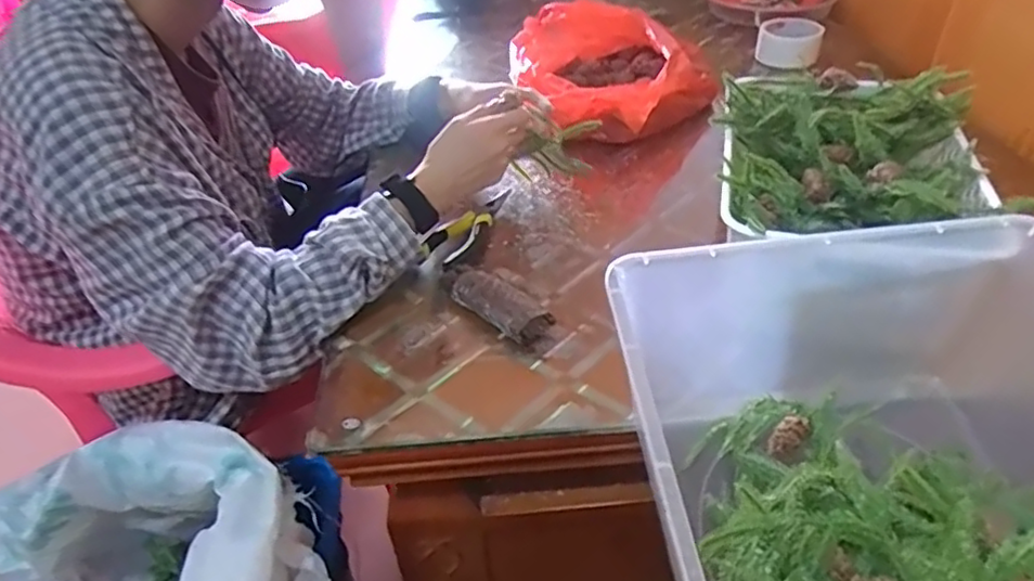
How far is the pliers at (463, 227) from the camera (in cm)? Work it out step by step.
Opposite edges: (422, 244), (510, 194)
Actual size parallel to the image plane ≈ 11.0 cm
Size in pixels = √((510 − 422)² + (244 − 194)²) = 101 px
Focal length ≈ 680 px
Distance from the camera = focal length × actual size ÷ size in pixels = 680 × 11.0 ÷ 101 = 74.1 cm
